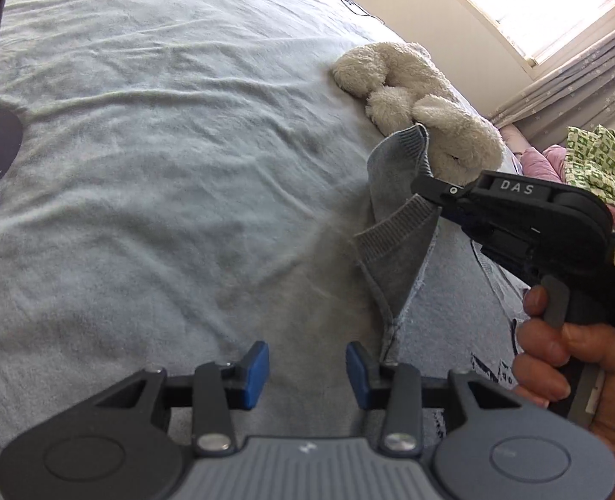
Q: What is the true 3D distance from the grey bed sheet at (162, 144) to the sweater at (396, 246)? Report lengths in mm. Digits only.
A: 168
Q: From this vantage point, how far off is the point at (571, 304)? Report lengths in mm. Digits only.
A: 125
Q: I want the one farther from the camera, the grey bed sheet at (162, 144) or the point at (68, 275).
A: grey bed sheet at (162, 144)
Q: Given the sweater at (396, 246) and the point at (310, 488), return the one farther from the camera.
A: sweater at (396, 246)
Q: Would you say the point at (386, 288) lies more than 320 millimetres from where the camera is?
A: no
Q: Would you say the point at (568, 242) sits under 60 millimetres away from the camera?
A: no
